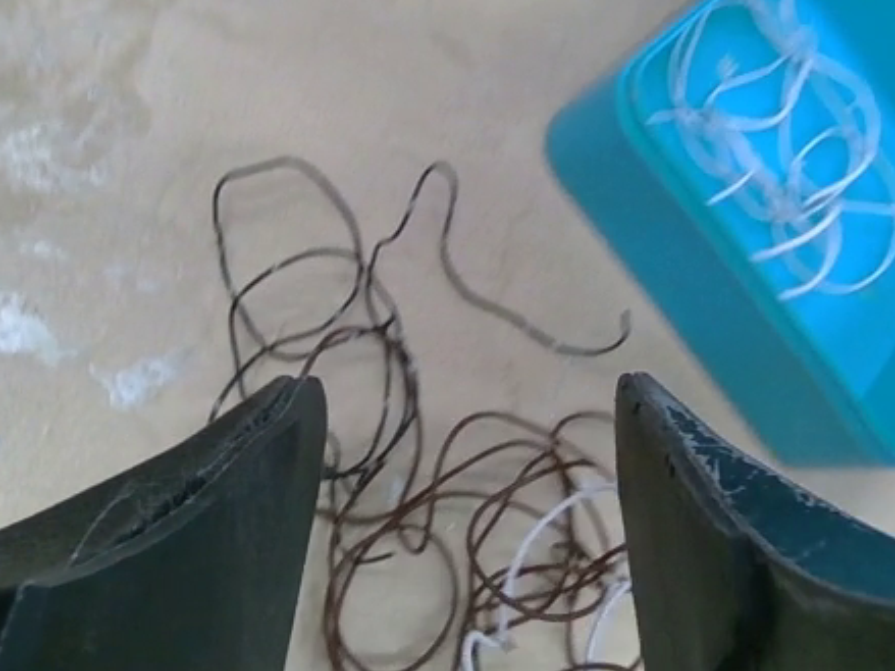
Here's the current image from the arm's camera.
what sideways move puts the gripper in line with the teal bin at pixel column 675, row 290?
The left/right gap between the gripper fingers and the teal bin at pixel column 675, row 290 measures 2.8 inches to the right.
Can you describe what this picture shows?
A gripper's two dark fingers reach over a pale surface with tangled black, brown and white strands, beside a blue container holding more white strands.
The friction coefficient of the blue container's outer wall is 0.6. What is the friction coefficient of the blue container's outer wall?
0.6
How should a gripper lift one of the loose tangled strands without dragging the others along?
Pinch a free end, lift slowly
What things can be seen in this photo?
Dark gripper fingers, black, brown and white strands, blue container, pale surface
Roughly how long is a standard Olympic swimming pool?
An Olympic swimming pool is 50 metres long.
Still short of the teal bin at pixel column 675, row 290 after the jaws advance 11 inches straight ahead?
no
